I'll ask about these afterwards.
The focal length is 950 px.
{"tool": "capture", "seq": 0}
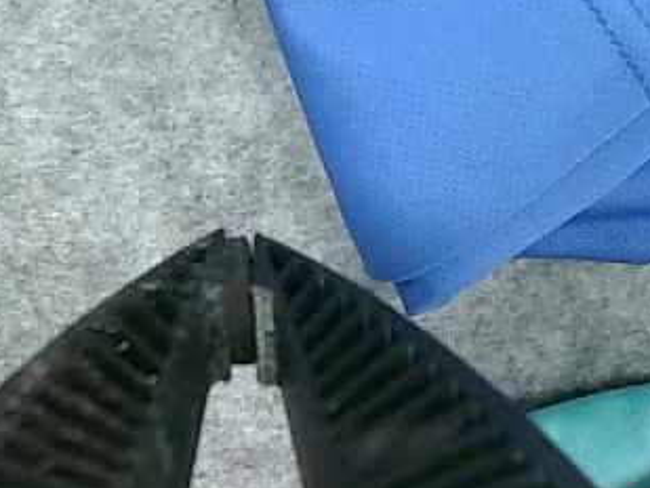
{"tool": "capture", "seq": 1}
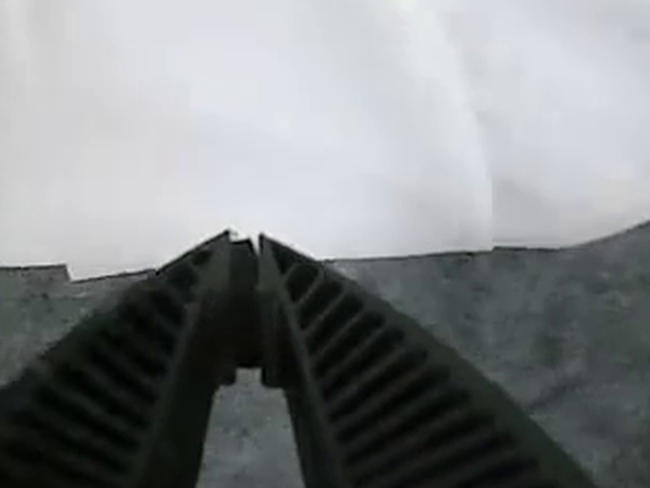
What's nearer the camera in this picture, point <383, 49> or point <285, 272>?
point <285, 272>
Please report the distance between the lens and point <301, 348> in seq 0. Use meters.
0.113
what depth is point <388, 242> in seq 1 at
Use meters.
0.205
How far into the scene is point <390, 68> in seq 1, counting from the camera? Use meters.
0.183
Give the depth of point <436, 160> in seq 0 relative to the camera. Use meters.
0.165
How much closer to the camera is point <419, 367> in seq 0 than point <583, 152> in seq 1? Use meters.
0.088
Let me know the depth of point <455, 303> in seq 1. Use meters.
0.213
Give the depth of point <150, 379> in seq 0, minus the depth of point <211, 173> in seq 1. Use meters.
-0.090
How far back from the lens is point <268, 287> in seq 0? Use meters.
0.125
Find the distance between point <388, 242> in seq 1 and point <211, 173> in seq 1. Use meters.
0.040
